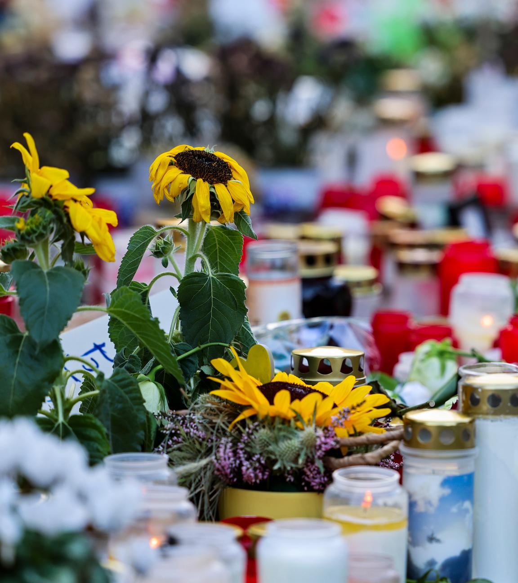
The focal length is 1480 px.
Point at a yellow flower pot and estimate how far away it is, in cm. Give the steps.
Position in the image: (270, 504)
Edges: (220, 502), (321, 505)
Size in the image = sqrt((321 - 220)^2 + (505 - 502)^2) = 101 px
Real size ≈ 8.5 cm
Depth = focal length * real size / size in the image = 1480 * 8.5 / 101 = 124.6 cm
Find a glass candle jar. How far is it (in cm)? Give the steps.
Position in the image: (273, 281)
Edges: (272, 240), (274, 321)
Size in the image = sqrt((274 - 272)^2 + (321 - 240)^2) = 81 px
Real size ≈ 9.9 cm
Depth = focal length * real size / size in the image = 1480 * 9.9 / 81 = 180.9 cm
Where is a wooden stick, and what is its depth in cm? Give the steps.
Position in the image: (363, 457)
Edges: (327, 466), (399, 446)
Size in the image = sqrt((399 - 327)^2 + (466 - 446)^2) = 75 px
Real size ≈ 6.1 cm
Depth = focal length * real size / size in the image = 1480 * 6.1 / 75 = 120.4 cm
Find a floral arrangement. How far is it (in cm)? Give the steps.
Position in the image: (265, 430)
Edges: (159, 449), (388, 400)
Size in the image = sqrt((388 - 159)^2 + (449 - 400)^2) = 234 px
Real size ≈ 19.7 cm
Depth = focal length * real size / size in the image = 1480 * 19.7 / 234 = 124.6 cm
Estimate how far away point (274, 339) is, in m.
1.625
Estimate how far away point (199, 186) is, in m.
1.337
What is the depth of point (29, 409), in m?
1.188
